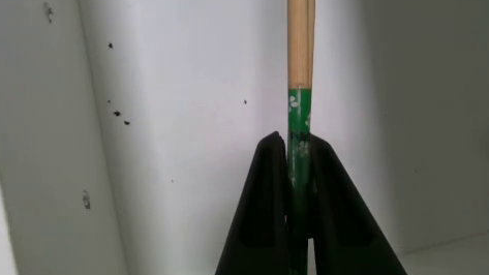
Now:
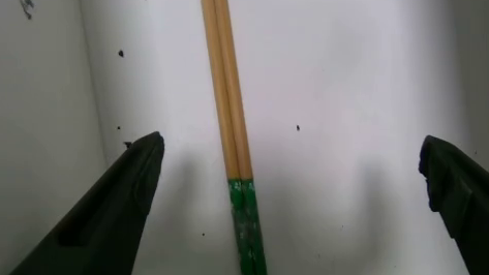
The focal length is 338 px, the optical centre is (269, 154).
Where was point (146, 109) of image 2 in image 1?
[119, 89]
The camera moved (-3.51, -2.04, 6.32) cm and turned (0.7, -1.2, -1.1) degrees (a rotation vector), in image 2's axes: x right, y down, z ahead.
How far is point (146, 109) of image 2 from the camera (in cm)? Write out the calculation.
Same point in image 1: (119, 89)
Lens distortion: small
With the camera's turn undone = (119, 89) rotated by (-0.7, 1.2, 1.1) degrees = (129, 91)
Parallax in y = 91 - 109 = -18 px
Pixels from centre = 91 - 154 = -63 px
Depth = (focal length · move down - pixels from centre · move ahead) / parallax = (338 · (-2.04) - (-63) · 6.32) / (-18) = (-689.52 - (-398.16)) / (-18) = -291.36 / (-18) = 16.2 cm
